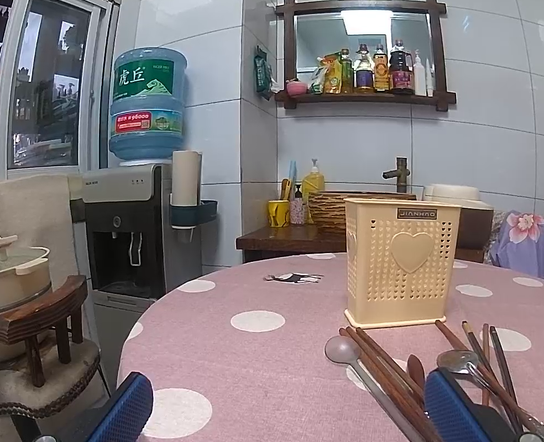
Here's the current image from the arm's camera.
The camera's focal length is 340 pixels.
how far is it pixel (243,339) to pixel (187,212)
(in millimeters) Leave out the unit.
673

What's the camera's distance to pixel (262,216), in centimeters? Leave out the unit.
135.0

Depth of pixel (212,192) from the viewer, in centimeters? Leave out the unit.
119.4

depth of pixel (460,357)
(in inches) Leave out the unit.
10.9

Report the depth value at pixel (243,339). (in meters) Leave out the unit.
0.372

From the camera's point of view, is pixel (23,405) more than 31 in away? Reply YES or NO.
NO.

